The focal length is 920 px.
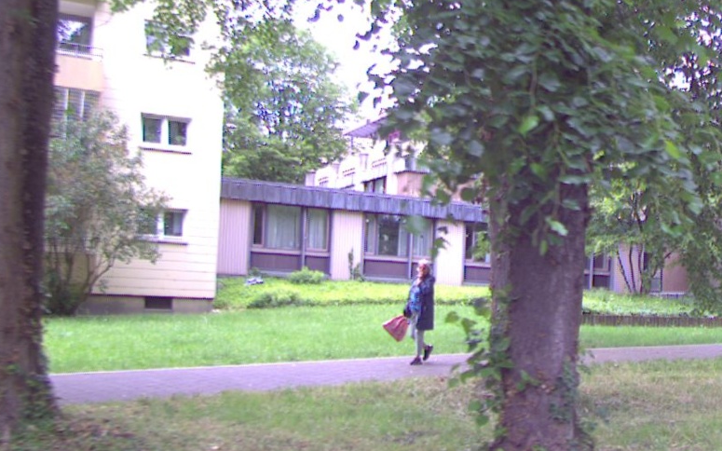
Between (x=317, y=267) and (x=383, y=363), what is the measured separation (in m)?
20.4

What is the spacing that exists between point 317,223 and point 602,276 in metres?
13.0

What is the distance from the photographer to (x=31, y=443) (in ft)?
24.1

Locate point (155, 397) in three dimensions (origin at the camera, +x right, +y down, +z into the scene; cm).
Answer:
(-217, 180, 1032)

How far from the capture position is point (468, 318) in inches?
257

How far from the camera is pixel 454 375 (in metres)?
6.39

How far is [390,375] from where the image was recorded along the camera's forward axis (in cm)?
1341

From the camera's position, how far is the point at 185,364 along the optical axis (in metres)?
14.2

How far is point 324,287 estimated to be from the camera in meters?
32.0

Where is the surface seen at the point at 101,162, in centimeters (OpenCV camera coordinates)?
(-720, -166, 2779)

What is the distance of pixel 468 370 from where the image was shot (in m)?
6.47

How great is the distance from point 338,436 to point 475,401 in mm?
2578

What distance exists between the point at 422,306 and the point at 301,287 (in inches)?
673

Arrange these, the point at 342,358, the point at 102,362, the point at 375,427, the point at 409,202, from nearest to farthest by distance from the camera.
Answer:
the point at 409,202 < the point at 375,427 < the point at 102,362 < the point at 342,358

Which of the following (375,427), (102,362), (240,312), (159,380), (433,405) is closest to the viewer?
(375,427)

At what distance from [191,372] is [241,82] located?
3887 mm

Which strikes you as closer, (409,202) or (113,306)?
(409,202)

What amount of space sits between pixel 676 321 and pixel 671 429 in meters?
21.0

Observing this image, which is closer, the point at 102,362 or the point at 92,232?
the point at 102,362

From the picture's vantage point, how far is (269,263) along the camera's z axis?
114 ft

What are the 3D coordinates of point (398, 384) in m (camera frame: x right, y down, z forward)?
(0.49, 1.97, 11.93)

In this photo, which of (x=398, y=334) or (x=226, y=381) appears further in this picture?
(x=398, y=334)

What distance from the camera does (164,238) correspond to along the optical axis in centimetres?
2843
